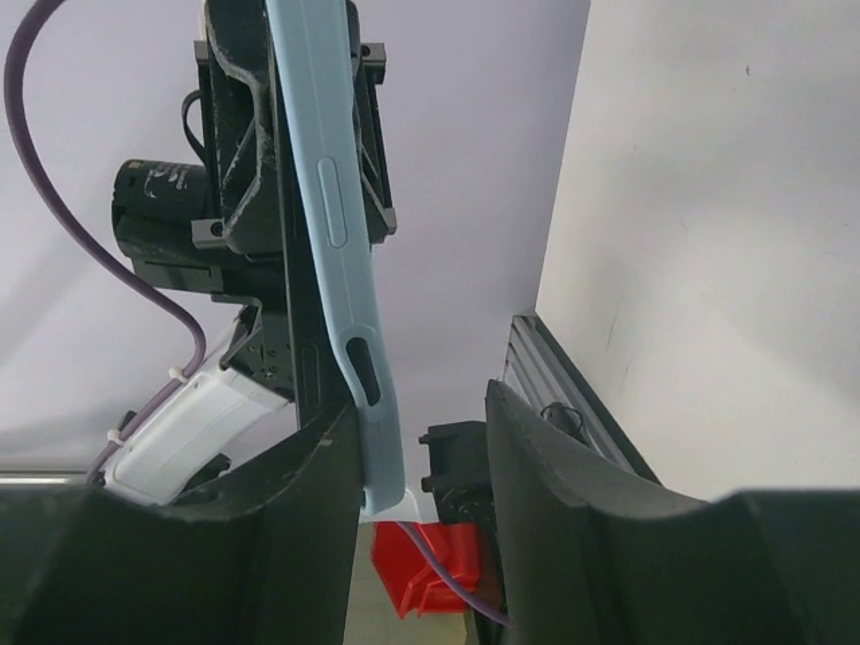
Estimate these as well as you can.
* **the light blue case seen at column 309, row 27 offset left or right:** Left 2 centimetres
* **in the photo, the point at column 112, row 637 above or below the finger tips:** Below
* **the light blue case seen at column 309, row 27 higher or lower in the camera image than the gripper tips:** Higher
